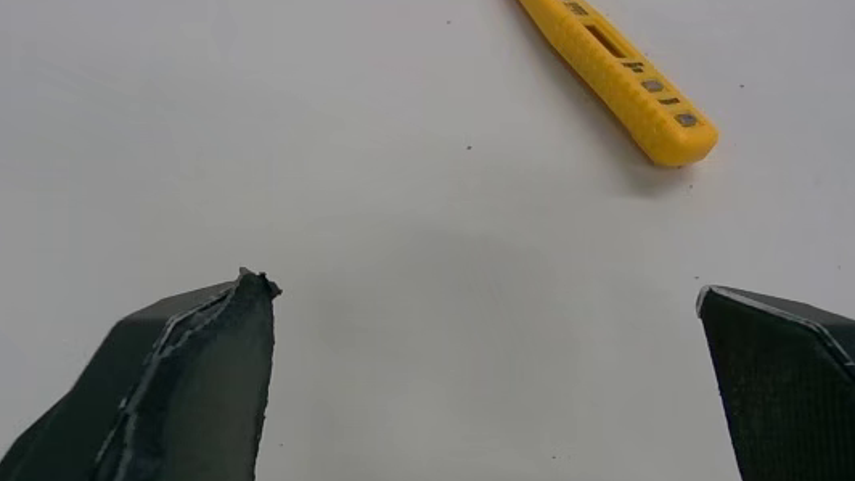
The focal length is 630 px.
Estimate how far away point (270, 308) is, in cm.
10.0
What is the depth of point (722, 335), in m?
0.093
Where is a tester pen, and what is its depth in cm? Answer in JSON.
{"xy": [609, 63], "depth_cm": 18.2}
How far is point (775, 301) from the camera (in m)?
0.087
